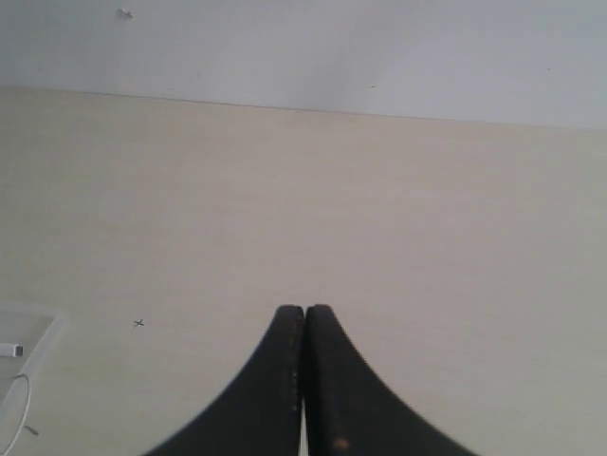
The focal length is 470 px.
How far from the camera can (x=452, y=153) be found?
595 millimetres

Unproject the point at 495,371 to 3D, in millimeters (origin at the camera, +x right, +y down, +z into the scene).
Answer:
(151, 127, 369)

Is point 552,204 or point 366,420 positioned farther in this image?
point 552,204

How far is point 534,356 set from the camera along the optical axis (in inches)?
14.85

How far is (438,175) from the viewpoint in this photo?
562mm

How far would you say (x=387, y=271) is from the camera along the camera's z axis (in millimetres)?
449

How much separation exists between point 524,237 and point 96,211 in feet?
1.501

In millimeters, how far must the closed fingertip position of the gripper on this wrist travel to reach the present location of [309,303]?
308

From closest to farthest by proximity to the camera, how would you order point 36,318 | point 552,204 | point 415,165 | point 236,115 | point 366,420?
point 366,420
point 36,318
point 552,204
point 415,165
point 236,115

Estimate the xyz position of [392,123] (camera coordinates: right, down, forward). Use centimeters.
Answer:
(12.6, -11.9, 65.4)

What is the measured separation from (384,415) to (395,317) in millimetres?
351

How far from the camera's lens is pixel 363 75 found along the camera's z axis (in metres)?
0.622

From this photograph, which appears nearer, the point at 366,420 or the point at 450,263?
the point at 366,420

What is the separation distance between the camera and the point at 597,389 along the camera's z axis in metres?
0.354

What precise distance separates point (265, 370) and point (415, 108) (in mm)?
603

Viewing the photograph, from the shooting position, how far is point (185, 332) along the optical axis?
404mm

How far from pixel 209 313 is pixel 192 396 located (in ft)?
0.250

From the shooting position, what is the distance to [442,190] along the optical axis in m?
0.540

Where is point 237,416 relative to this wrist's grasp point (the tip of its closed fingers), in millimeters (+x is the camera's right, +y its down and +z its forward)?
(-9, -1, -50)

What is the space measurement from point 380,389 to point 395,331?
0.334m

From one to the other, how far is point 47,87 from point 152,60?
0.643 feet

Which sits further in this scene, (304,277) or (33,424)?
(304,277)

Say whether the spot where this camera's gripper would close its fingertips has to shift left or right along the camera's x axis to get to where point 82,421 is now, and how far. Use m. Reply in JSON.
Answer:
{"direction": "left", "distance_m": 0.162}

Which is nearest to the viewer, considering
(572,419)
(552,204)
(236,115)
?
(572,419)

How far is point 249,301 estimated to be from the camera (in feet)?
1.403

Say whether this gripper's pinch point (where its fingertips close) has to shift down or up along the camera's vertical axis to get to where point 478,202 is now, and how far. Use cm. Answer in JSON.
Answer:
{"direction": "up", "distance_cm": 3.9}

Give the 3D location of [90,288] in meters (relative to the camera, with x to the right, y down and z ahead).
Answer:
(-0.199, 0.074, 0.443)
